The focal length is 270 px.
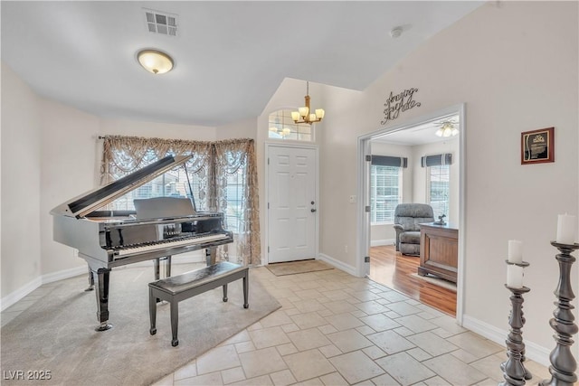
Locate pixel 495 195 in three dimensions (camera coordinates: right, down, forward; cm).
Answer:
(183, 2, 237)

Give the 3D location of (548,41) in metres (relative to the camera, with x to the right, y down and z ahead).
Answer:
(1.95, -1.14, 2.01)

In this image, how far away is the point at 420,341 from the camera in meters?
2.37

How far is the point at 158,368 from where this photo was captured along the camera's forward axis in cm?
199

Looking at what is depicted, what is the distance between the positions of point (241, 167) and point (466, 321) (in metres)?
3.72

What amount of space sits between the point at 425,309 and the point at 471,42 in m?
2.79

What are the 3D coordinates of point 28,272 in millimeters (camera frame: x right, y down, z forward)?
(-3357, 1024, 3434)

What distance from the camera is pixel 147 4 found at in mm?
2289

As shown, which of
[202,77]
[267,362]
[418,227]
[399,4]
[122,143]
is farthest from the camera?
[418,227]

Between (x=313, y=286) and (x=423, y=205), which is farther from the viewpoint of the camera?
(x=423, y=205)

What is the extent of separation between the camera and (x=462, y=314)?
2.62 meters

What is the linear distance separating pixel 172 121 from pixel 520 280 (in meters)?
4.92

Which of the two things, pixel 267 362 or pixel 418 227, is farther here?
pixel 418 227

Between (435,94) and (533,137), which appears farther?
(435,94)

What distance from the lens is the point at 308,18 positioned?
2607 millimetres

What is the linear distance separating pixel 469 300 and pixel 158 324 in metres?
3.05

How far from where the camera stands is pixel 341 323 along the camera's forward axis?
2.69m

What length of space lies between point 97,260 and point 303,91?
13.5 ft

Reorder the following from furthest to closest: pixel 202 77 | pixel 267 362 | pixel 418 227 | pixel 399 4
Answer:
pixel 418 227 → pixel 202 77 → pixel 399 4 → pixel 267 362

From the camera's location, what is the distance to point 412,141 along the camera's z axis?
6.61 meters

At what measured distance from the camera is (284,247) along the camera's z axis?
491 cm

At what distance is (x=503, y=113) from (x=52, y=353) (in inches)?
168

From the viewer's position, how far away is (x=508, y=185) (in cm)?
227
